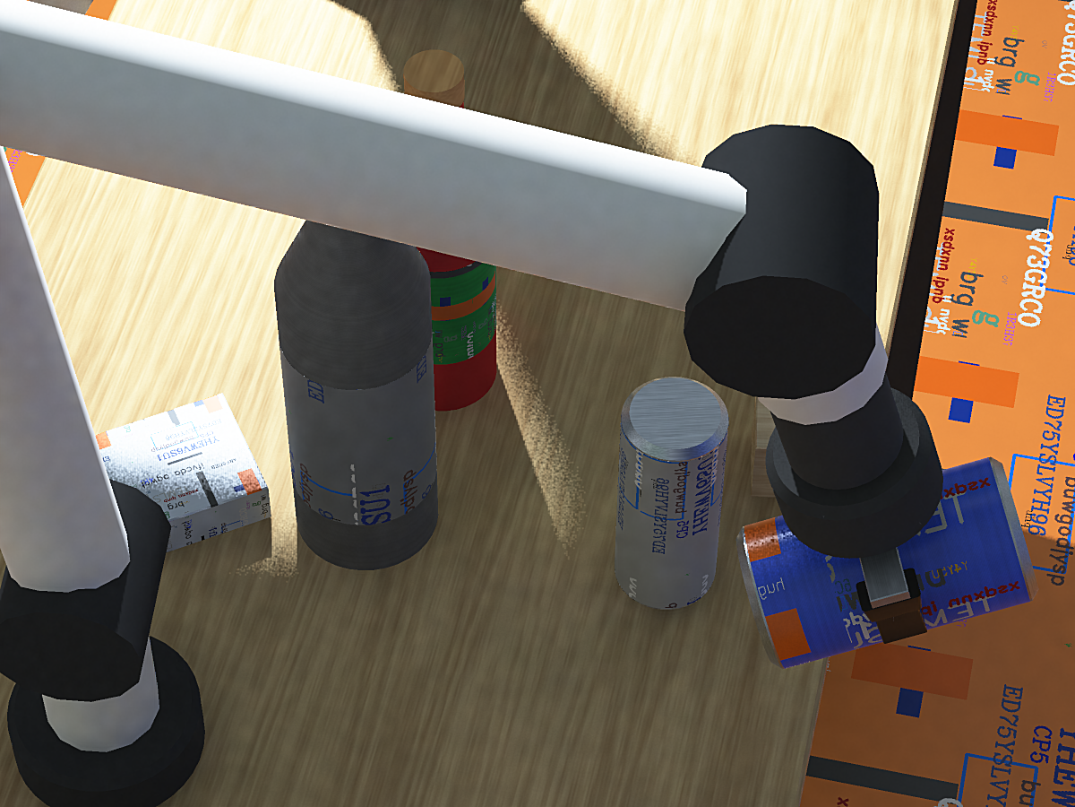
* **distance camera to the box at (190, 469):** 1.58m
* **distance camera to the bottle at (358, 394):** 1.46m
* **distance camera to the can at (669, 491):** 1.47m
